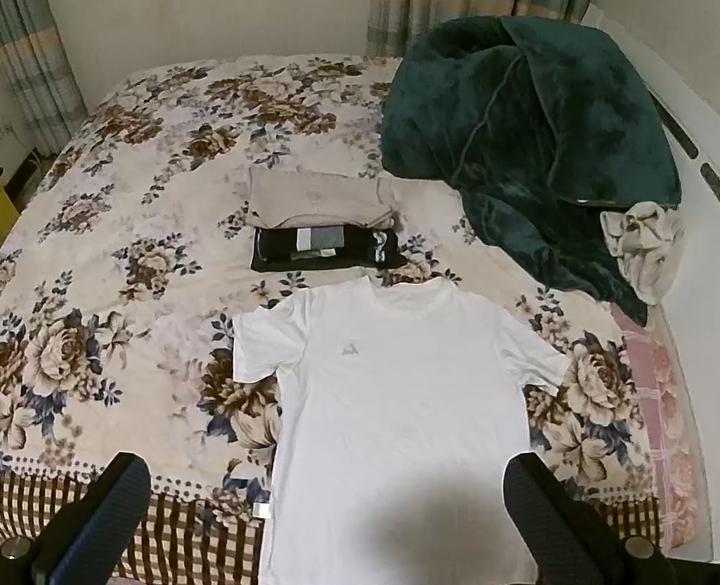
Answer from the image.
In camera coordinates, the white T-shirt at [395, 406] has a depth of 75.4 cm.
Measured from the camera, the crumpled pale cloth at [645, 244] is 89.3 cm away.
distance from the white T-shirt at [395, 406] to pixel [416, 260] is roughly 34.6 cm
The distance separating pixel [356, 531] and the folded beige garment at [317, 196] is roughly 65.4 cm.
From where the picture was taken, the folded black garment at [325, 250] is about 88.9 cm away.
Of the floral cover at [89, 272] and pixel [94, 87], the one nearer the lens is the floral cover at [89, 272].
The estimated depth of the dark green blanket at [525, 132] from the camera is 100.9 cm.
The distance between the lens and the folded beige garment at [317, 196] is 89.1 cm.
